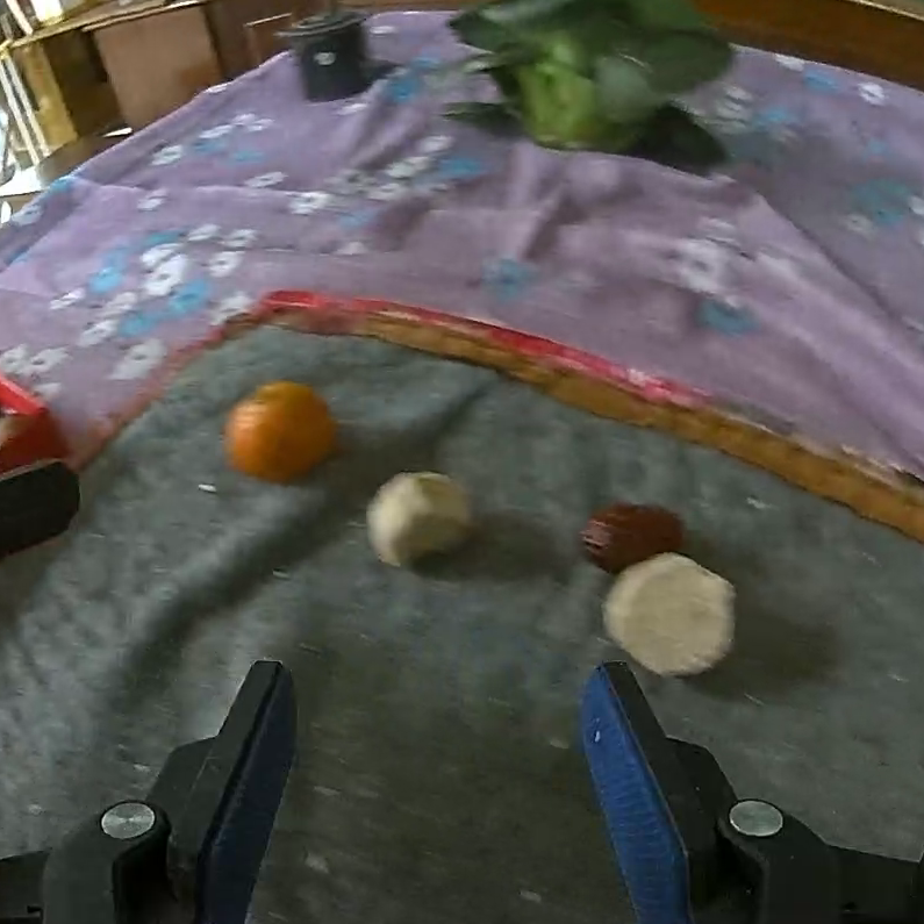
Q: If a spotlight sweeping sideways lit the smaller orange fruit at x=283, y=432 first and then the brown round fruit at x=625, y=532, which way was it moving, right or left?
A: right
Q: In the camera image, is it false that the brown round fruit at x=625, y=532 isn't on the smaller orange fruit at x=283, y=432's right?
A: yes
